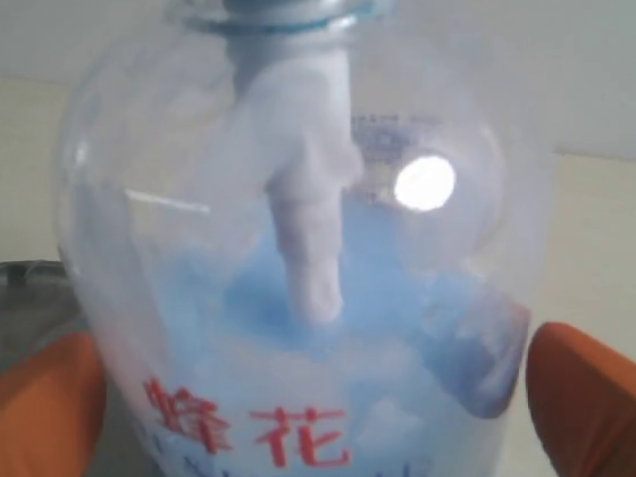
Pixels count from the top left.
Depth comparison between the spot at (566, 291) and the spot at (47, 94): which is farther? The farther one is the spot at (47, 94).
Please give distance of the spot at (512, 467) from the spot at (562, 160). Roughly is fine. About 9 inches.
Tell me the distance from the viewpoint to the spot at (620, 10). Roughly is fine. Around 13 inches.
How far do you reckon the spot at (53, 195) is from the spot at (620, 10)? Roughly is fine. Close to 15 inches.
